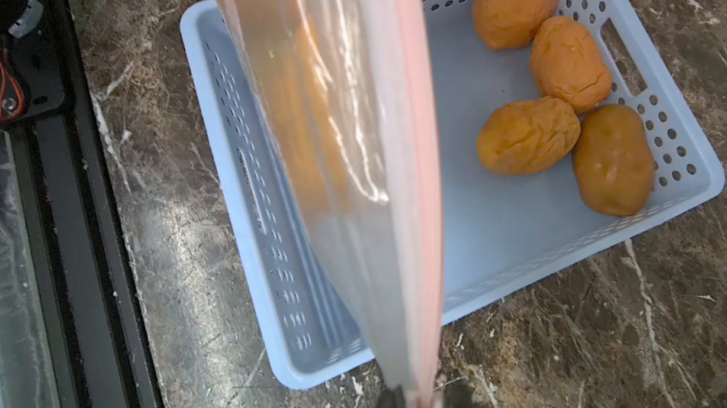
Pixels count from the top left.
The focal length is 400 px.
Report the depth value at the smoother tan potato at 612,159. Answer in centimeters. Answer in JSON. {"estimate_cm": 32.2}
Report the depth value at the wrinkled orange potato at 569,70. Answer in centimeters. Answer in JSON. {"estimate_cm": 34.0}
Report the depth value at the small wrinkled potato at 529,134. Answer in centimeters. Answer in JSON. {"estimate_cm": 32.0}
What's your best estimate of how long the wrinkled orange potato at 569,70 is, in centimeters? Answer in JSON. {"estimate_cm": 8.4}
